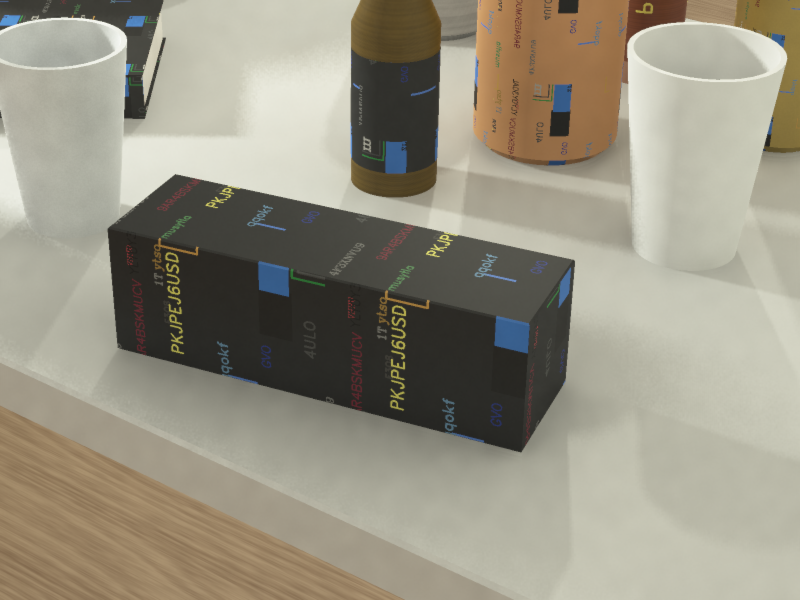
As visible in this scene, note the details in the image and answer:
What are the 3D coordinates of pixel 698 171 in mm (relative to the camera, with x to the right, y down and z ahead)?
(148, -64, 815)

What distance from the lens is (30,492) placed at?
2059 mm

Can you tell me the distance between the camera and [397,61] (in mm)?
875

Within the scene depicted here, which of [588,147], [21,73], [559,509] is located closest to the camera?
[559,509]

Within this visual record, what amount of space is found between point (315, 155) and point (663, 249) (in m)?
0.226

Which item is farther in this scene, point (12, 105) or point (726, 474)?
point (12, 105)

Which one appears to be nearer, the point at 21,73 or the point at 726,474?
the point at 726,474

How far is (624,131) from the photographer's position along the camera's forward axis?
99.7cm

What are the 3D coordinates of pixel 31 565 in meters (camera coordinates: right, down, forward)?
(-0.435, 0.314, 1.938)

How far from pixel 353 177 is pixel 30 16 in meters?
0.281

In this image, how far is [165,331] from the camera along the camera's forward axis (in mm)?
760

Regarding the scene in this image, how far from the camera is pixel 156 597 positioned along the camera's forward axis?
6.211 ft

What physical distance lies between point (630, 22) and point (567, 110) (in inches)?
5.43

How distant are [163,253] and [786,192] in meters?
0.380

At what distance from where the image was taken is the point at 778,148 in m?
0.968

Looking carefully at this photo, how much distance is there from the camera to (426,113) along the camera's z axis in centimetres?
89.8

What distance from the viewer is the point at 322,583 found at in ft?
6.295
